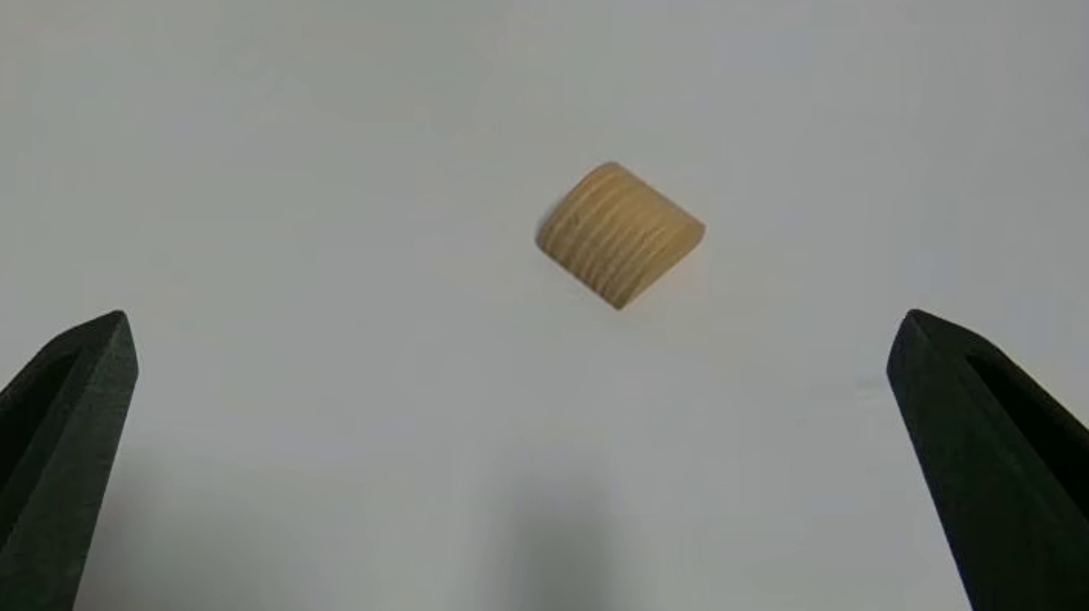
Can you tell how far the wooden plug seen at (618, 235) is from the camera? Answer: 10.1 inches
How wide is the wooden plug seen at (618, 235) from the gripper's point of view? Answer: 1.3 inches
